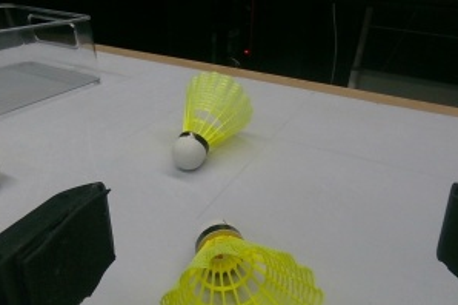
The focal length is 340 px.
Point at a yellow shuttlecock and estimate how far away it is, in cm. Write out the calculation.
Position in the image: (219, 105)
Edge pixels: (205, 159), (225, 75)
Size in the image = √((225 - 205)² + (159 - 75)²) = 86 px
Real size ≈ 7.4 cm
Depth = focal length × real size / size in the image = 340 × 7.4 / 86 = 29.3 cm
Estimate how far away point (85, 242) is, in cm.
7.6
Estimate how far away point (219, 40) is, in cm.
156.7
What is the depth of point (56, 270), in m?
0.066
